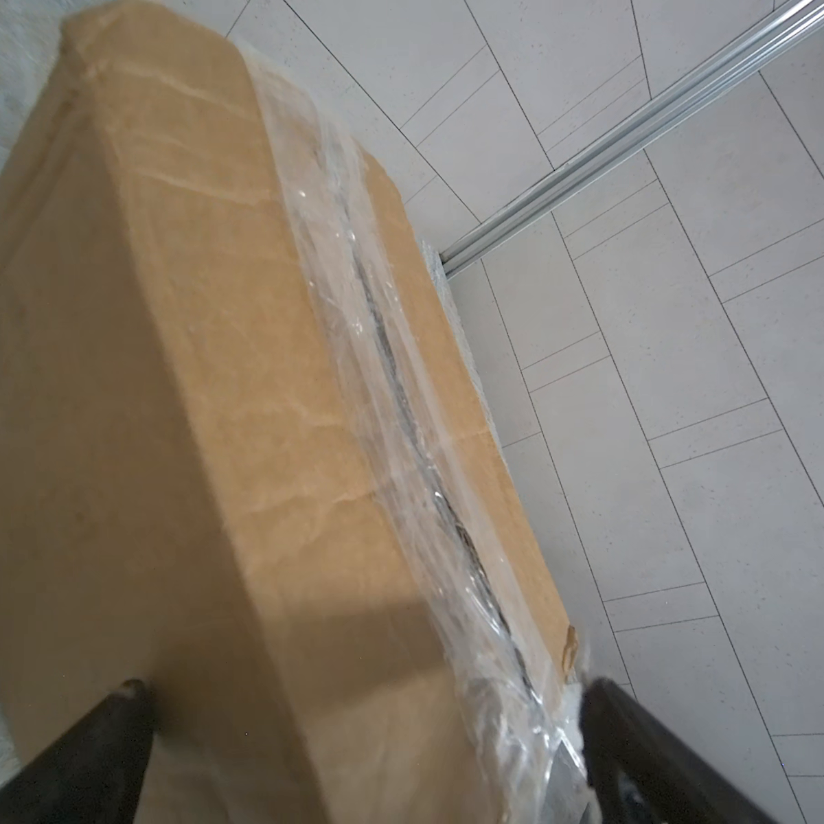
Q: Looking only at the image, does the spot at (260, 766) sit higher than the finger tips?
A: No.
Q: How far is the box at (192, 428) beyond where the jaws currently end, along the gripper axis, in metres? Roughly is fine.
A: 0.01 metres ahead.
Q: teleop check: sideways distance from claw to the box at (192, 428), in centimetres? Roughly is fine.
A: Around 3 centimetres to the left.
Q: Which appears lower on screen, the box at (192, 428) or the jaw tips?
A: The jaw tips are lower in the photo.
